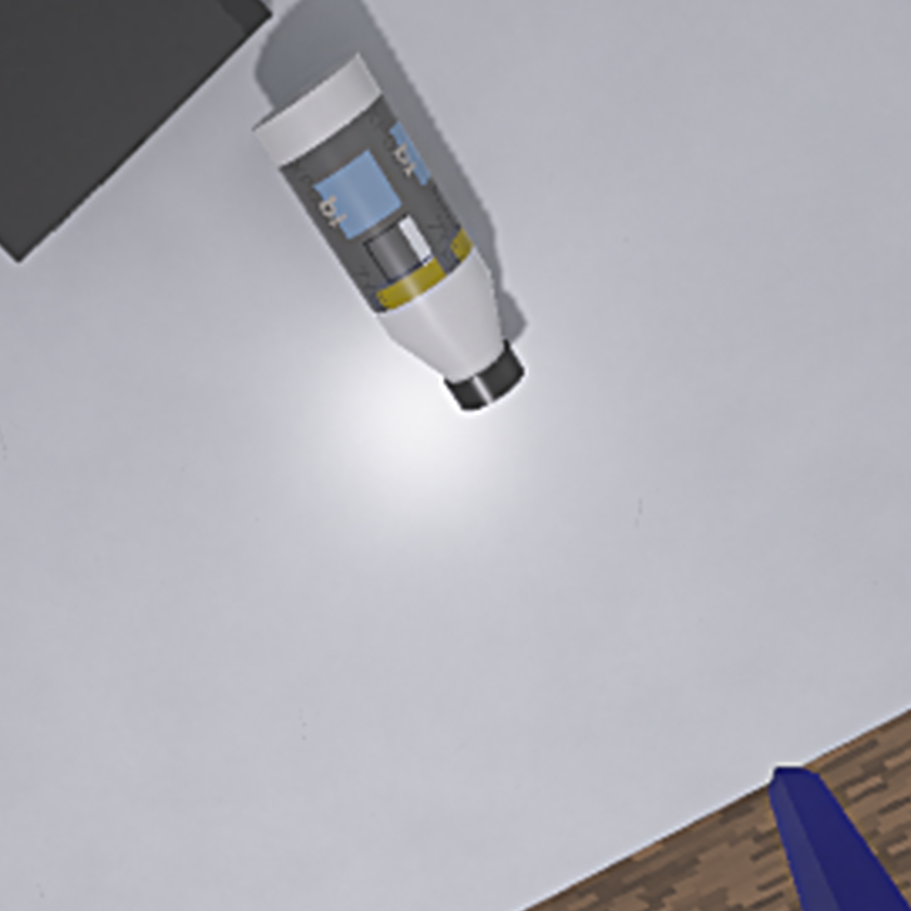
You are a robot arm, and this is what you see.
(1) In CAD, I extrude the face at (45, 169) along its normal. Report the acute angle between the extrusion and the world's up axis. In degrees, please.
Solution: 0°
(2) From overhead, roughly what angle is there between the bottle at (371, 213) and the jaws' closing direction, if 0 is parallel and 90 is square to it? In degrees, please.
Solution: 57°
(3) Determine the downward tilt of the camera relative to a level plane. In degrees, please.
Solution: 65°
